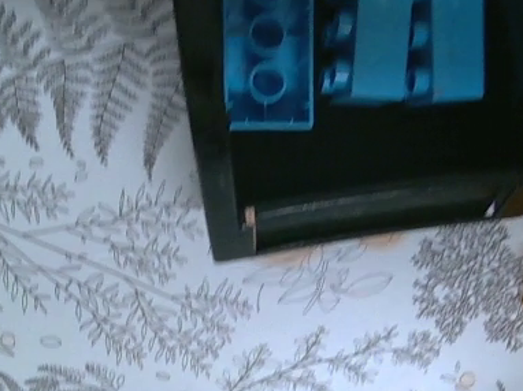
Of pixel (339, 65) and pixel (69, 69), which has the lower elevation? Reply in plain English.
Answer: The one that's lower is pixel (69, 69).
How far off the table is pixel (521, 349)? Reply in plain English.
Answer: Pixel (521, 349) is 0.0 centimetres above the table.
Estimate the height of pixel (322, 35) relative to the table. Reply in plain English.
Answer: Relative to the table, the height of pixel (322, 35) is 1.6 centimetres.
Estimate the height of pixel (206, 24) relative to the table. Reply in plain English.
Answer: Measured up from the table, pixel (206, 24) is at 7.8 centimetres.
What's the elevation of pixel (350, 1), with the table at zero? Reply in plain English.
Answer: Relative to the table, the height of pixel (350, 1) is 2.9 centimetres.
